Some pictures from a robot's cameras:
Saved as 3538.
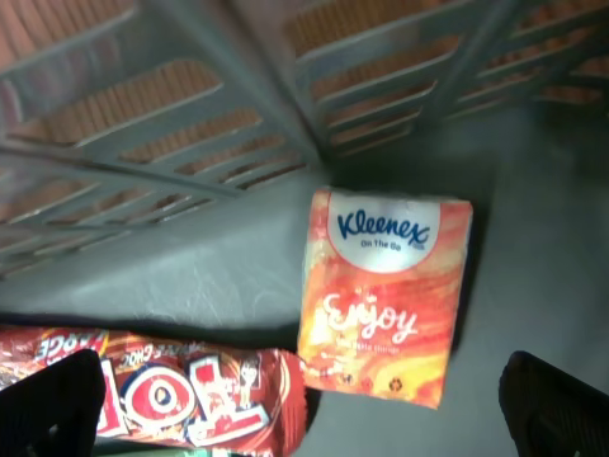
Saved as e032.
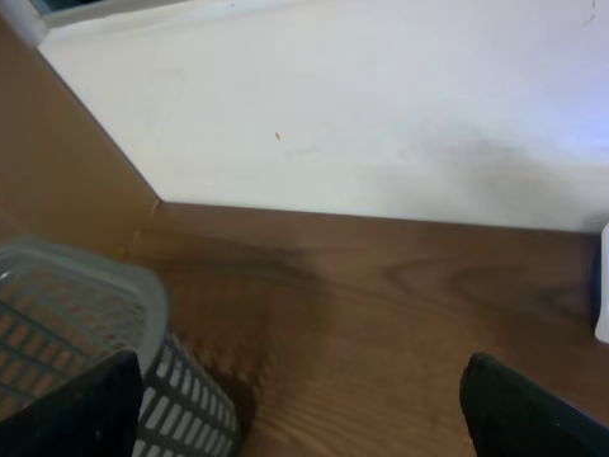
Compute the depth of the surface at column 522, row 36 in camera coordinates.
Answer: 0.39 m.
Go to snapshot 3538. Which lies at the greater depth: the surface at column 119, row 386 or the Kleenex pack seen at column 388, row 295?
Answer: The surface at column 119, row 386.
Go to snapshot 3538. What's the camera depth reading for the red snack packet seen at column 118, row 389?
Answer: 0.17 m.
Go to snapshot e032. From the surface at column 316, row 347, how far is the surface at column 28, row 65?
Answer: 0.60 m.
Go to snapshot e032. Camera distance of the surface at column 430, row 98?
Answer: 0.47 m.
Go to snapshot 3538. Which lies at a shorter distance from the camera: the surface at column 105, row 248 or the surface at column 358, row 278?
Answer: The surface at column 358, row 278.
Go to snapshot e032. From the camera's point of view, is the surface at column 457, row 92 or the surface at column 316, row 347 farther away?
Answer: The surface at column 316, row 347.
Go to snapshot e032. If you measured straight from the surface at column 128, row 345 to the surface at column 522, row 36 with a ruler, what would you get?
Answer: 0.59 m.
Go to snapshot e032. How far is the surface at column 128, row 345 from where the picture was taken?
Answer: 0.57 m.
